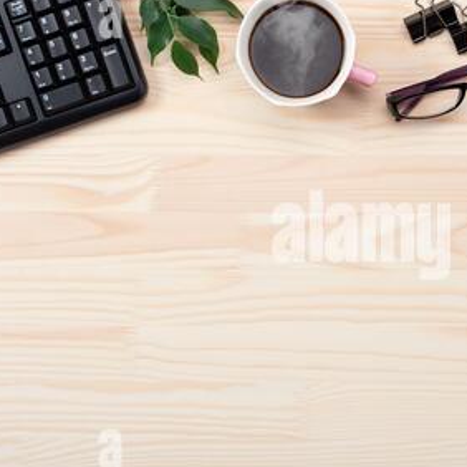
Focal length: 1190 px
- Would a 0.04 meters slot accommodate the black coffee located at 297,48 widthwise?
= no
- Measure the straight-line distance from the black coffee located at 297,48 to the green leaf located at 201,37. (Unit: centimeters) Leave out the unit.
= 8.0
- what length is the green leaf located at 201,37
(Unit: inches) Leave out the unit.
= 1.9
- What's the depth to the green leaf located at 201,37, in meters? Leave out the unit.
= 0.915
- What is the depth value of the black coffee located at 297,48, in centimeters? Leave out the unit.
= 89.2
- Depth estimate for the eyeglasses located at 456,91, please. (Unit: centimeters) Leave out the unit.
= 93.3
